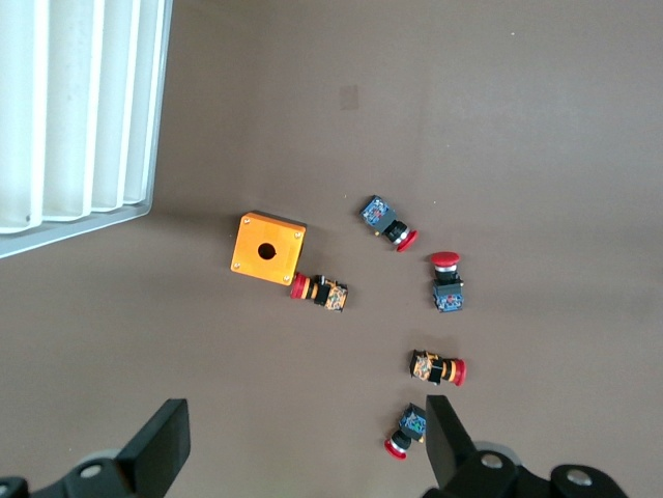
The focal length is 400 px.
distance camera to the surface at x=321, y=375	605 mm
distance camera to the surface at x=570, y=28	490 mm
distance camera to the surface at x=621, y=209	542 mm
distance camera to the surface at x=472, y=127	519 mm
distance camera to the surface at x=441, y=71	503 mm
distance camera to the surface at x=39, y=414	623 mm
